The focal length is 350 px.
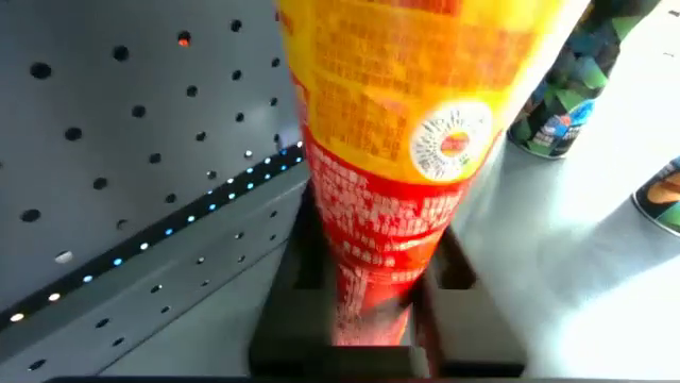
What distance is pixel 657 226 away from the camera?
297mm

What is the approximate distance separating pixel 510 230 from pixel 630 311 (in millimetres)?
87

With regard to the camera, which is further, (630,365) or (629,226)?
(629,226)

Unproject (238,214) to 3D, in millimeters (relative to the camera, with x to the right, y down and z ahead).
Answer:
(-56, 10, 194)

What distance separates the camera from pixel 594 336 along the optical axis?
8.19 inches

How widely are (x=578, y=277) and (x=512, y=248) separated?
46 millimetres

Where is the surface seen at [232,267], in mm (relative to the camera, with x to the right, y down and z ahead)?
(-64, 43, 209)

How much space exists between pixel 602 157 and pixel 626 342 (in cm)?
23.0

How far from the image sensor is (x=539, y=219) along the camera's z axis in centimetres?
28.4

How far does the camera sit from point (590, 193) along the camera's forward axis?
1.054 feet

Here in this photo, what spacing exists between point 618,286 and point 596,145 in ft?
0.681

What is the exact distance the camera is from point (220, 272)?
202 millimetres

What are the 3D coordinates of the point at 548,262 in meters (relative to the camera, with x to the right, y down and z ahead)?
(0.150, 0.048, 0.250)

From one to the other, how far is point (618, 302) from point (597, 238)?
2.44 inches

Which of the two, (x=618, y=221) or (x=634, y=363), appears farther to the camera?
(x=618, y=221)

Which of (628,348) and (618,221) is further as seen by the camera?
(618,221)

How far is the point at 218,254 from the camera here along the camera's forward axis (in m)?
0.193

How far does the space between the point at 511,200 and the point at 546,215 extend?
29 mm

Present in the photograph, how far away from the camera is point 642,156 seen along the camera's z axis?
0.378 metres

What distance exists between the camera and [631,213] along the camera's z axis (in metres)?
0.305

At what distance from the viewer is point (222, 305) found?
7.95 inches
